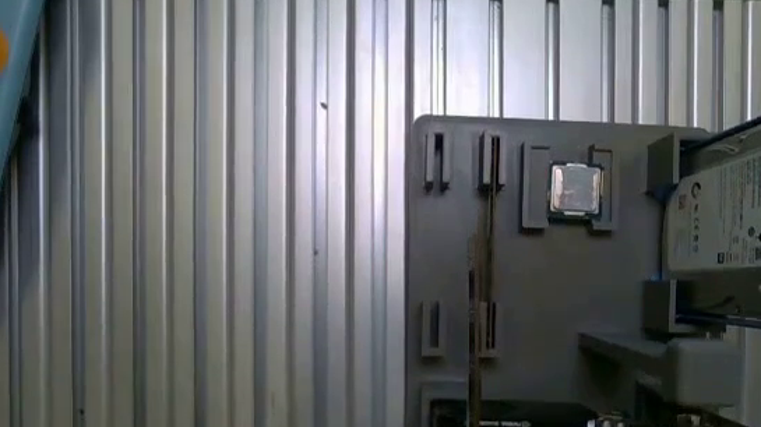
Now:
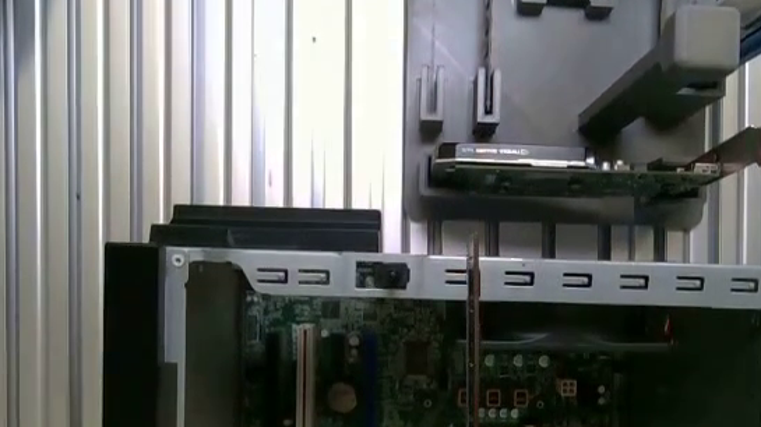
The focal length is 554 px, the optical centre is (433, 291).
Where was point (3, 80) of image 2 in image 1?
[7, 305]
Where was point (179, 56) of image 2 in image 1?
[180, 278]
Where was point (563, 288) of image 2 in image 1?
out of view
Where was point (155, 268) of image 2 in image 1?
out of view
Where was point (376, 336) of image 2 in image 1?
out of view
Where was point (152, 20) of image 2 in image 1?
[153, 242]
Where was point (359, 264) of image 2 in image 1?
out of view
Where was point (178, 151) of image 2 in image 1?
[180, 372]
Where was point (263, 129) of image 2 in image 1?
[264, 349]
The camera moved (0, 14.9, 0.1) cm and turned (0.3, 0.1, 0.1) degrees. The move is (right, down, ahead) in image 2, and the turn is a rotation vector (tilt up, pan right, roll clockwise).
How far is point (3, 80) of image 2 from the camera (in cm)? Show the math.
Same point in image 1: (7, 305)
Lens distortion: small
Corrected for the turn = (7, 305) rotated by (-0.3, -0.1, -0.1) degrees = (5, 309)
Shift in y = 309 - 80 = 229 px
Pixels from centre = 309 - 291 = 18 px
Depth = (focal length * move down - pixels from centre * move ahead) / shift = (554 * 14.9 - 18 * 0.1) / 229 = (8254.6 - 1.8) / 229 = 8252.8 / 229 = 36.0 cm
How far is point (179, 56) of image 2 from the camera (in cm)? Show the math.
Same point in image 1: (180, 278)
Lens distortion: small
Corrected for the turn = (180, 278) rotated by (-0.3, -0.1, -0.1) degrees = (179, 281)
Shift in y = 281 - 56 = 225 px
Pixels from centre = 281 - 291 = -10 px
Depth = (focal length * move down - pixels from centre * move ahead) / shift = (554 * 14.9 - (-10) * 0.1) / 225 = (8254.6 - (-1)) / 225 = 8255.6 / 225 = 36.7 cm
